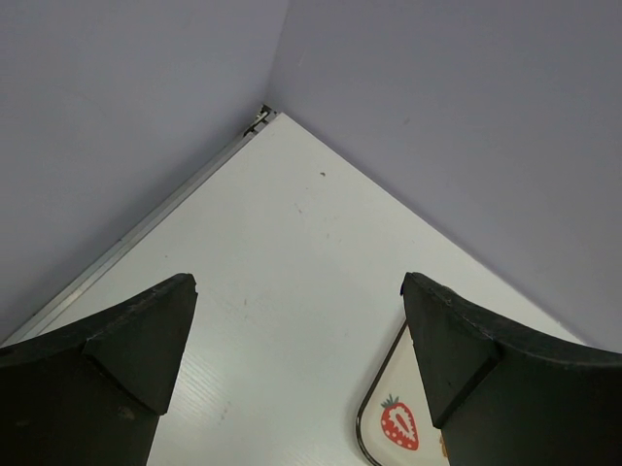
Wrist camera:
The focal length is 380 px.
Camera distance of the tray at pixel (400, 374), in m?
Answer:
about 0.499 metres
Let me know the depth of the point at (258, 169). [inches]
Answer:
about 22.4 inches
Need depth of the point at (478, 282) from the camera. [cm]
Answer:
about 60.5 centimetres
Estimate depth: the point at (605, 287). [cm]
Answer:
about 53.4 centimetres
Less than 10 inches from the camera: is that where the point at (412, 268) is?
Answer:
no
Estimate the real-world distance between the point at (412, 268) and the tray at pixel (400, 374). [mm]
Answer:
about 159 millimetres
